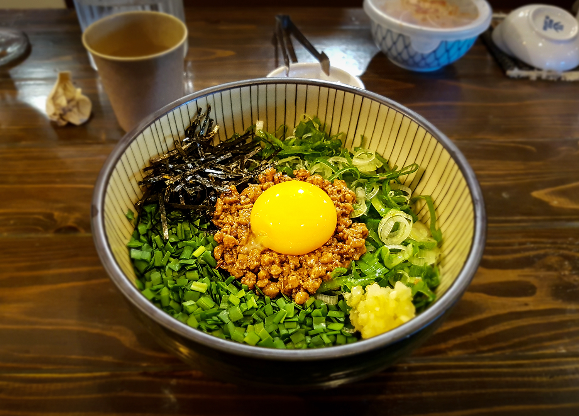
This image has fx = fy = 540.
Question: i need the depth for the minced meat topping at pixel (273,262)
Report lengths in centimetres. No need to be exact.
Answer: approx. 30cm

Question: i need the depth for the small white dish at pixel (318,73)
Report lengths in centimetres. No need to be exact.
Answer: approx. 39cm

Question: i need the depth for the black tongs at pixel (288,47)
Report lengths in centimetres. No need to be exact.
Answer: approx. 48cm

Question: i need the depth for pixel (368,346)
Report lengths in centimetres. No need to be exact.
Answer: approx. 23cm

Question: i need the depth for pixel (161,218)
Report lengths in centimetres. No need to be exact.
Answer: approx. 31cm

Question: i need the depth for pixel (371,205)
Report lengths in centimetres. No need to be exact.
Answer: approx. 32cm

